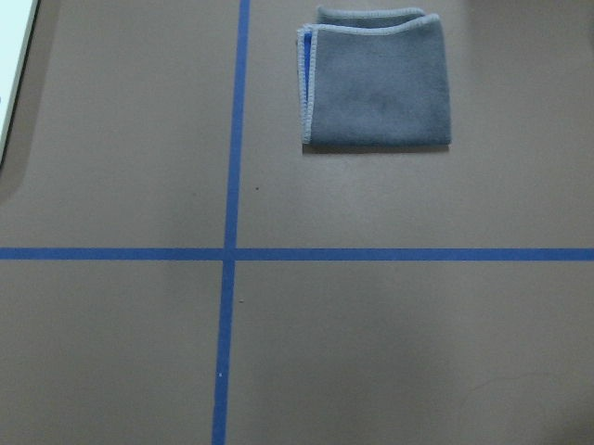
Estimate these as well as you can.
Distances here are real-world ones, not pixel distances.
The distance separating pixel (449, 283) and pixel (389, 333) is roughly 6cm.
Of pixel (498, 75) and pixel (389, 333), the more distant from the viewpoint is pixel (498, 75).
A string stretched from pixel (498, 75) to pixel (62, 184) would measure 40cm.
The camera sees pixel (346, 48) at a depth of 38cm.
